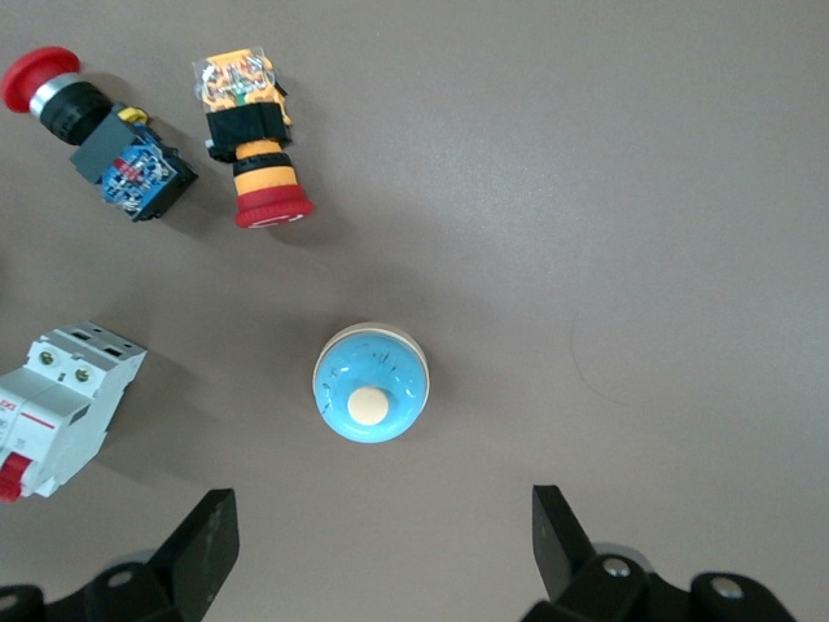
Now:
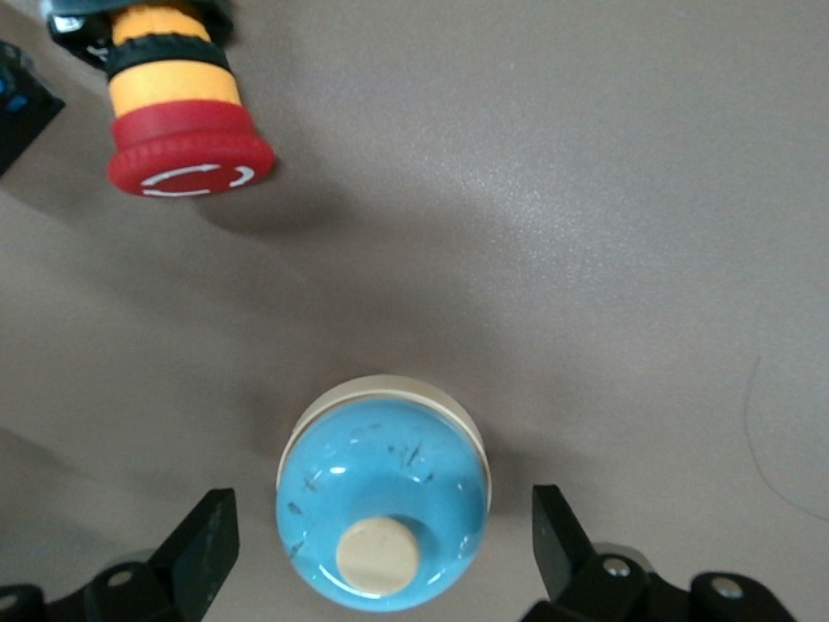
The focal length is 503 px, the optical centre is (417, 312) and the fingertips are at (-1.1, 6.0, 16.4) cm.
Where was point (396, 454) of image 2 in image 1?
[376, 357]
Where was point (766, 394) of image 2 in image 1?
[582, 332]
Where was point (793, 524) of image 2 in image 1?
[601, 406]
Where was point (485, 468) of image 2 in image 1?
[424, 368]
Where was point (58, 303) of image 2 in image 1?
[191, 284]
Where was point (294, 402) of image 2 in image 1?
[323, 336]
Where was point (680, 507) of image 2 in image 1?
[538, 396]
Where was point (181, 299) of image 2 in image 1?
[259, 281]
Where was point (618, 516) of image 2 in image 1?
[504, 402]
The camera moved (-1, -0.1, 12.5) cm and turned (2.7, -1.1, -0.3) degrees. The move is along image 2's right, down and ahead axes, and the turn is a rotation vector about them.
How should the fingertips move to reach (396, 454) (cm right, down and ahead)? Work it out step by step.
In image 1: (376, 357)
Lens distortion: small
With the camera's turn undone = (376, 357) rotated by (-2.7, 1.1, 0.3) degrees = (385, 381)
Shift in y = 381 - 454 = -73 px
Pixels from centre = 381 - 312 = 69 px
Depth = (focal length * move down - pixels from centre * move ahead) / shift = (503 * (-0.1) - 69 * 12.5) / (-73) = (-50.3 - 862.5) / (-73) = -912.8 / (-73) = 12.5 cm
Right of the camera = (x - centre x) * depth / focal length = (396 - 417) * 12.5 / 503 = -0.5 cm
Down from the camera = (y - centre y) * depth / focal length = (454 - 312) * 12.5 / 503 = 3.5 cm
Offset = (right, down, depth) - fingertips = (-0.5, 3.5, 12.5) - (-1.1, 6.0, 16.4) = (0.6, -2.5, -3.9) cm
Between the fingers? no
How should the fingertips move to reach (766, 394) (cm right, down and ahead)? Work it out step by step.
In image 1: (582, 332)
Lens distortion: small
With the camera's turn undone = (582, 332) rotated by (-2.7, 1.1, 0.3) degrees = (593, 357)
Shift in x = 593 - 766 = -173 px
Pixels from centre = 593 - 417 = 176 px
Depth = (focal length * move right - pixels from centre * move ahead) / shift = (503 * (-1) - 176 * 12.5) / (-173) = (-503 - 2200) / (-173) = -2703 / (-173) = 15.6 cm
Right of the camera ~ 11.0 cm
Down from the camera ~ 2.6 cm
Offset = (right, down, depth) - fingertips = (11.0, 2.6, 15.6) - (-1.1, 6.0, 16.4) = (12.1, -3.4, -0.8) cm
Between the fingers? no
